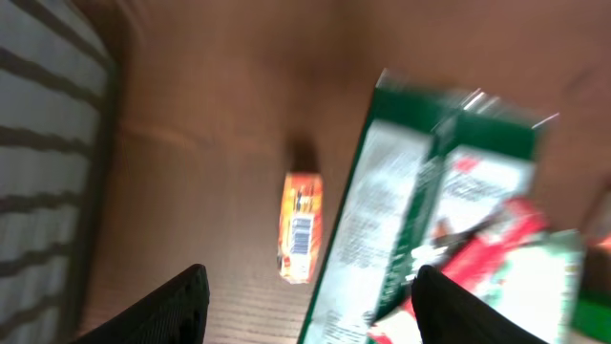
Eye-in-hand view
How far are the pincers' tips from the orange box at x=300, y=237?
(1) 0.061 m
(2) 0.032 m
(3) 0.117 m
3
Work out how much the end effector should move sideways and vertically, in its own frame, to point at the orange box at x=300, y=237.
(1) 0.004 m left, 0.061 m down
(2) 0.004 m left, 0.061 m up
1
